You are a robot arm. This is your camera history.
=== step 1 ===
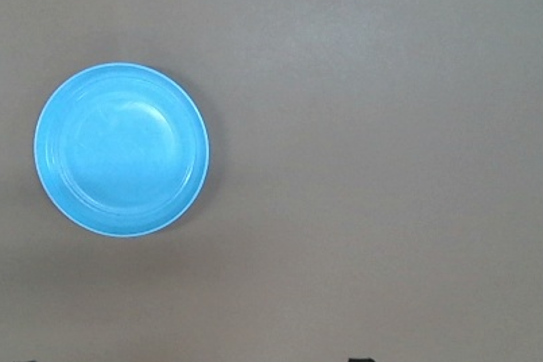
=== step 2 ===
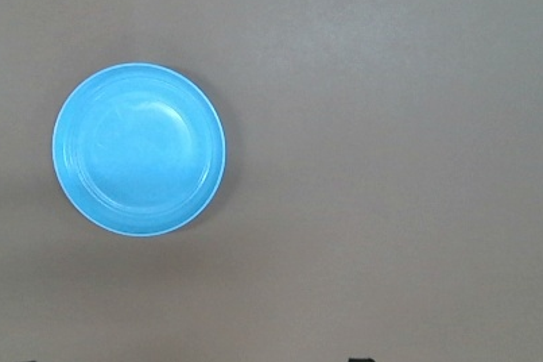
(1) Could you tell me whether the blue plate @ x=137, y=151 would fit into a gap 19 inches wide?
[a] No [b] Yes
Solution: b
